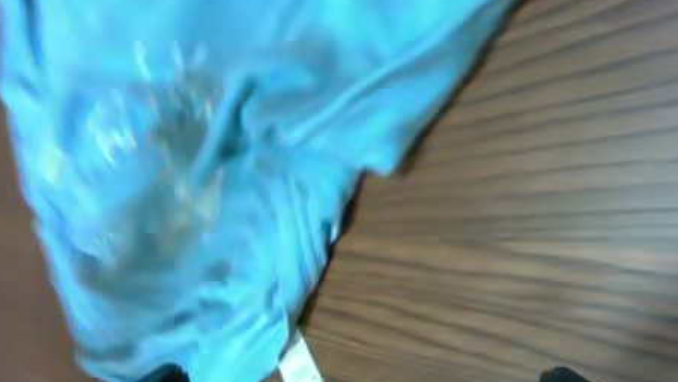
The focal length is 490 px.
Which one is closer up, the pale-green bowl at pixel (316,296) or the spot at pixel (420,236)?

I don't see any pale-green bowl in this image.

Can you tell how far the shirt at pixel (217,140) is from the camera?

Approximately 31 centimetres

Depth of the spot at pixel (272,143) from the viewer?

Approximately 28 centimetres

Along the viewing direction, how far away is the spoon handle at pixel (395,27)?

I'd need a view that shows the spoon handle, and this one doesn't.

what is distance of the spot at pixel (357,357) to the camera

Approximately 24 centimetres

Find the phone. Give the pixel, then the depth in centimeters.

I don't see a phone.

